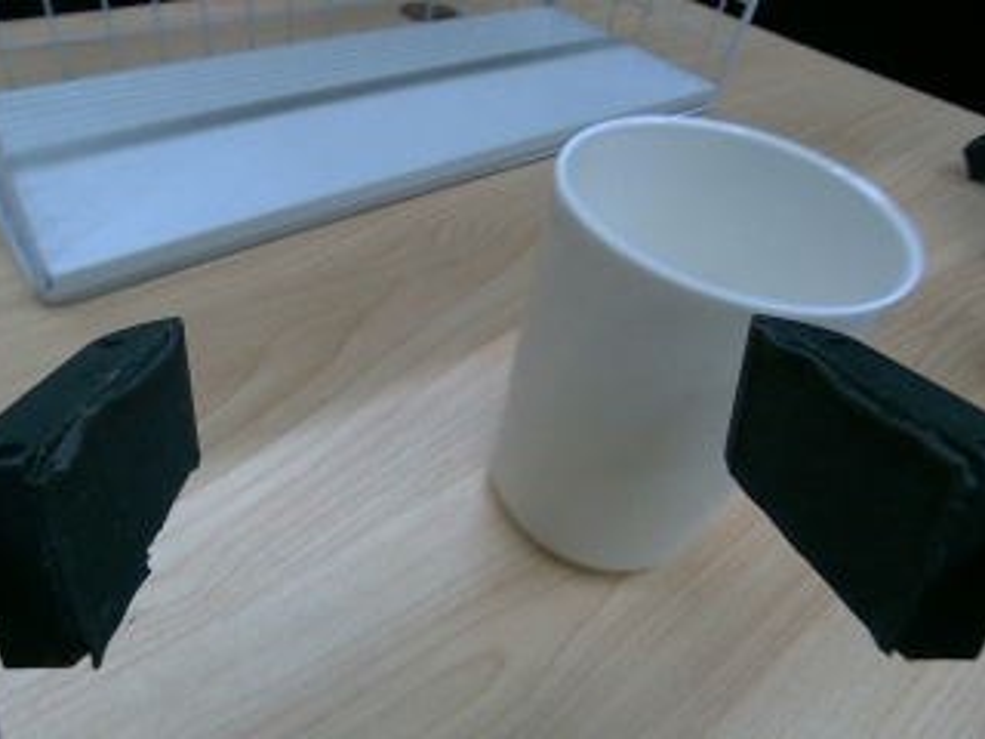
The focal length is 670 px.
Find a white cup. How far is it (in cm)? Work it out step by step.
Location: (715, 226)
Edges: (500, 494), (798, 149)
Size in the image = √((798 - 500)² + (494 - 149)²) = 456 px
Actual size ≈ 11.6 cm
Depth = focal length × actual size / size in the image = 670 × 11.6 / 456 = 17.0 cm
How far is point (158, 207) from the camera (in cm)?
26.4
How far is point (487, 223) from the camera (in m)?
0.307
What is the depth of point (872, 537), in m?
0.075
